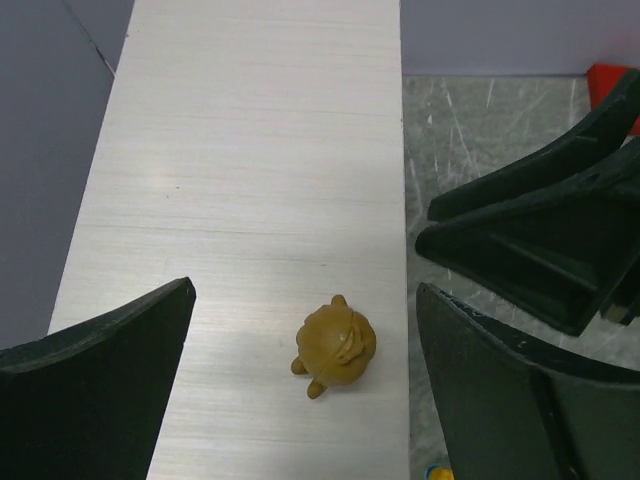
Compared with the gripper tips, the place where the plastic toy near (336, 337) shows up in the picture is lower.
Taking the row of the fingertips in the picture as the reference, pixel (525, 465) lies below it.
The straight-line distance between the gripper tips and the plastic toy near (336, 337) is 3 centimeters.
